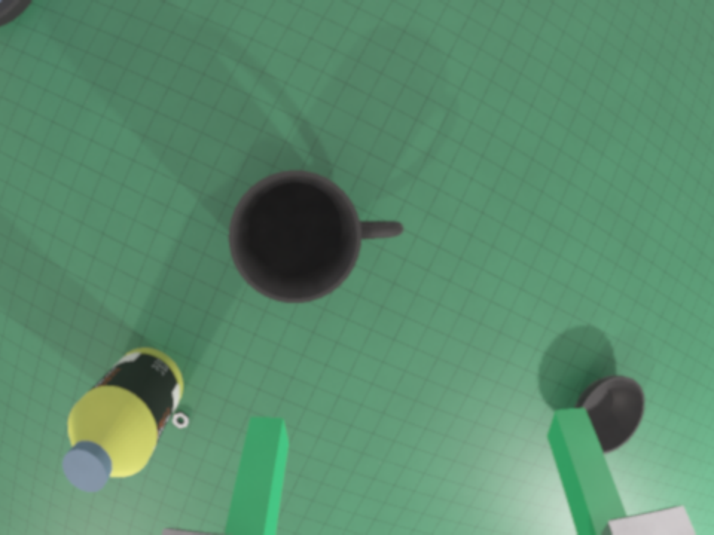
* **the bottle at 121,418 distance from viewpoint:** 29 cm
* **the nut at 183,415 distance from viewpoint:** 41 cm
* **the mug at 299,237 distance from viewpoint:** 41 cm
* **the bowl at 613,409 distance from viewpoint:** 47 cm
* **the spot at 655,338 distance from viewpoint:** 47 cm
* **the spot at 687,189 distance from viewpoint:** 46 cm
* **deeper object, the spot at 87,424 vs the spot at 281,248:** the spot at 281,248
